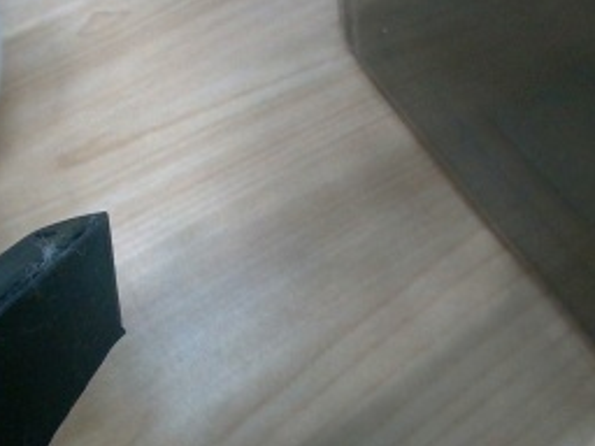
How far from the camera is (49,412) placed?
7.2 centimetres

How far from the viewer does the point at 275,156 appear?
0.551 ft

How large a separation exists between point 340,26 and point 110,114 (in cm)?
9.3

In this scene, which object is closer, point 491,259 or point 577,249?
point 577,249

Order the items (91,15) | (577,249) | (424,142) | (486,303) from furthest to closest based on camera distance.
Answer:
(91,15) → (424,142) → (486,303) → (577,249)

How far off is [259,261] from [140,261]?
0.036 m

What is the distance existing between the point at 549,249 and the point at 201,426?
107 mm

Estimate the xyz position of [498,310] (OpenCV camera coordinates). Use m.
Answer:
(0.057, 0.025, 0.141)

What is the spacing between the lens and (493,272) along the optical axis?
5.76 inches

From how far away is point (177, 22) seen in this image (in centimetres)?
19.9

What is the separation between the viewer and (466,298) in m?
0.143

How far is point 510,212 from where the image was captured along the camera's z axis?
148mm

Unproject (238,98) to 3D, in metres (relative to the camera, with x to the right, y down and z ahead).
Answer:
(-0.021, -0.045, 0.180)

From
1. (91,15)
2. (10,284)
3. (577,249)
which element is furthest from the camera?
(91,15)

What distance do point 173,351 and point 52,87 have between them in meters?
0.112

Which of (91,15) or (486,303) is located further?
(91,15)

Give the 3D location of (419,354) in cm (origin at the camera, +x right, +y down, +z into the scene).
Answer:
(3.3, 3.6, 13.6)

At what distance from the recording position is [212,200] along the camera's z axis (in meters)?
0.161

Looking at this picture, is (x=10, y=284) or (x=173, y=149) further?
(x=173, y=149)

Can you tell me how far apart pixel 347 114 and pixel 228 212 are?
0.179 ft

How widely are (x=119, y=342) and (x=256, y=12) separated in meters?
0.136

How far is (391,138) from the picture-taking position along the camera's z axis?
170mm

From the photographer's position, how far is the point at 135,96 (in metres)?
0.182
